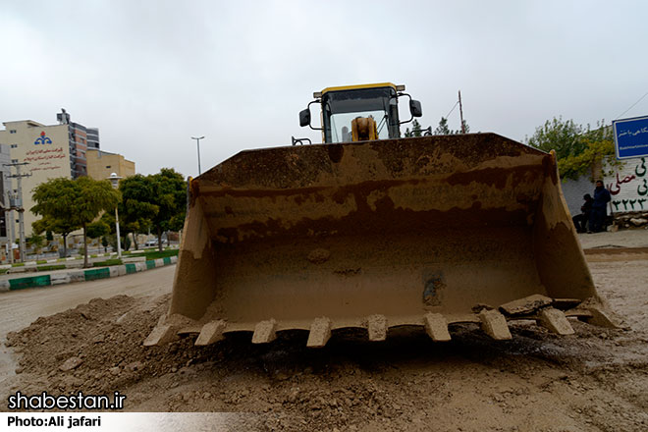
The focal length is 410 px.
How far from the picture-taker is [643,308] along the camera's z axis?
3904mm

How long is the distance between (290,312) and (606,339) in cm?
240

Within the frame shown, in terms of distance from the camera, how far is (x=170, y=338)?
2.71 m

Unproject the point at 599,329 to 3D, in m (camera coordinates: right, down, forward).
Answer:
(2.27, 0.94, 3.42)

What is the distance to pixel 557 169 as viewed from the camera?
305 cm

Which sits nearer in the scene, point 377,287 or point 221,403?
point 221,403

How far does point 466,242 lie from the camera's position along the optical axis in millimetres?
3436

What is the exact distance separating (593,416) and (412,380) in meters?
0.94

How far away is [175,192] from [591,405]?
23.5 metres

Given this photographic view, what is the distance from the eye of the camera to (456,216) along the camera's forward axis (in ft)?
11.2

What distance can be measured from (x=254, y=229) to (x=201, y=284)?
24.6 inches

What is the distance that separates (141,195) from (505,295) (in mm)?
21870

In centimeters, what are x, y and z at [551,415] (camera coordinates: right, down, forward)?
(108, 95, 198)

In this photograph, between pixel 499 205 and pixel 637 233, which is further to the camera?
pixel 637 233

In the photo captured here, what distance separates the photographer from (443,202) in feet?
10.9

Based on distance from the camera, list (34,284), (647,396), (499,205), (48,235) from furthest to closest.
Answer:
(48,235), (34,284), (499,205), (647,396)

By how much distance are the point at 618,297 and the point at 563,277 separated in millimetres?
2151

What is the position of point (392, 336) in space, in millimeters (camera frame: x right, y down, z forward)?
(591, 1041, 3590)

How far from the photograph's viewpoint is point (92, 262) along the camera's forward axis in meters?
18.4

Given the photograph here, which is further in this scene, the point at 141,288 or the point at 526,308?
the point at 141,288

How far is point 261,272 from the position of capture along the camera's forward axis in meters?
3.51

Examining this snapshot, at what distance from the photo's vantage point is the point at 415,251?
3.45 meters

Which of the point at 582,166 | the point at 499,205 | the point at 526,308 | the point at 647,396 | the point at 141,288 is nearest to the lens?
the point at 647,396
